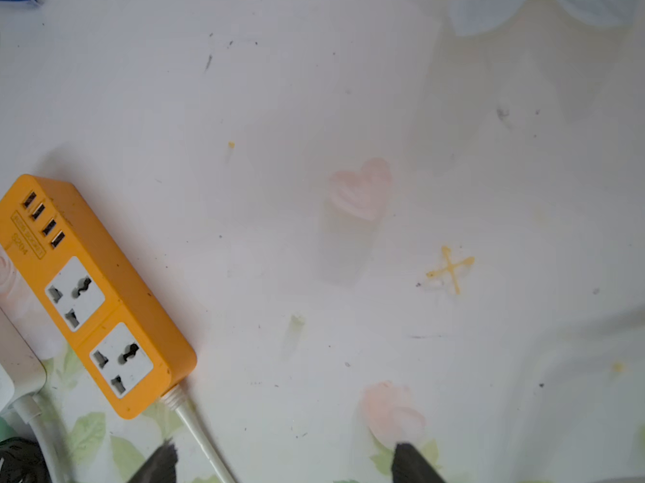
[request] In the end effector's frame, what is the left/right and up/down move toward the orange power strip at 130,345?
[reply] 9.9 cm left, then 4.2 cm down
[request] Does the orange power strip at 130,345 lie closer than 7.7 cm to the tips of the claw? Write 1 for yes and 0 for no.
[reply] 0
